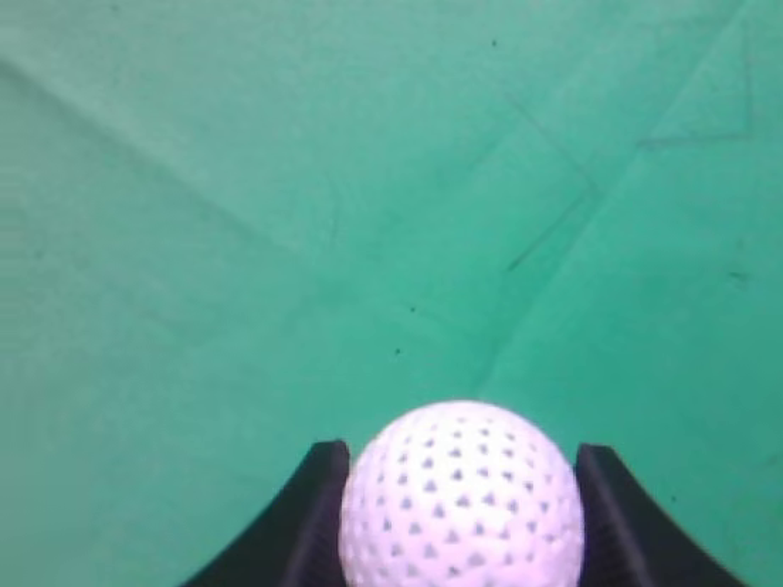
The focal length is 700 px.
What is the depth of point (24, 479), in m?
0.16
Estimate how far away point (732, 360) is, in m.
0.18
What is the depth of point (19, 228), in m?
0.16
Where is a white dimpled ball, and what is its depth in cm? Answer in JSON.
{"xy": [464, 532], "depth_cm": 9.5}
